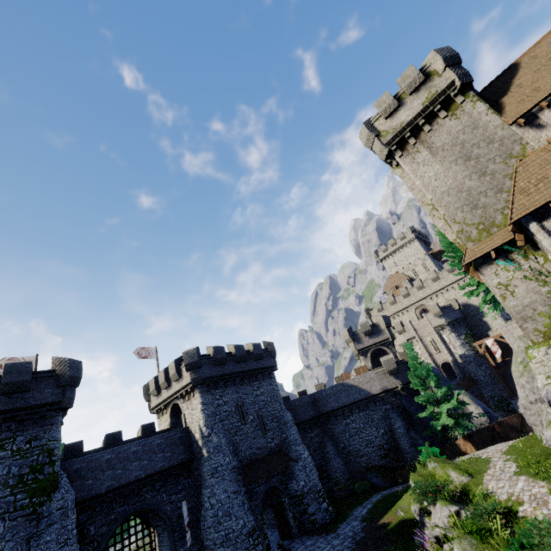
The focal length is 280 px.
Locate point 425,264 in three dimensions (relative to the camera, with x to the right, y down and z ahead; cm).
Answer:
(3490, -250, 6400)

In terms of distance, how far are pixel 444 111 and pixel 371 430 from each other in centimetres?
3228

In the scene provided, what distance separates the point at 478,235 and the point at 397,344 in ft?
139

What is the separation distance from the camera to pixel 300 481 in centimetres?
2570

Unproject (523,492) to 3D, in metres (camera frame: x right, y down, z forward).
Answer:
(11.15, 9.80, 12.41)

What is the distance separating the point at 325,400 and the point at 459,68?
1346 inches

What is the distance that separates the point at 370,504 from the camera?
2444cm

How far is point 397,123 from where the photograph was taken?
70.9ft

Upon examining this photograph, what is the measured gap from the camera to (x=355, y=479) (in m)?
30.8

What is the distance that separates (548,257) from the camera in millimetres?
15125

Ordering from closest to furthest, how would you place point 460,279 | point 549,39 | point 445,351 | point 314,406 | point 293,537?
1. point 549,39
2. point 293,537
3. point 314,406
4. point 445,351
5. point 460,279

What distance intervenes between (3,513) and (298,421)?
25.0 meters

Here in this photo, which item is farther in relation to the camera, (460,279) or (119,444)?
(460,279)

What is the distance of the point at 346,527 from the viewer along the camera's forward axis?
71.9 feet

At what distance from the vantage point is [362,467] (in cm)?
3106

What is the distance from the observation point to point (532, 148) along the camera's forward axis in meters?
16.2

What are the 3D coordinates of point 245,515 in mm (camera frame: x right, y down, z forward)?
(-2262, 18263, 20984)

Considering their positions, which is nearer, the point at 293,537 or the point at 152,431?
the point at 293,537

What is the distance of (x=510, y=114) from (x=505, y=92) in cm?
304

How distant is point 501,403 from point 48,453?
52826mm

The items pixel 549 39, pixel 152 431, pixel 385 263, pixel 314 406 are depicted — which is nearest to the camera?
pixel 549 39

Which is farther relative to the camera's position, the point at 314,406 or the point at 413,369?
the point at 314,406

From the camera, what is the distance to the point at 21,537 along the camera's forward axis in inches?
572
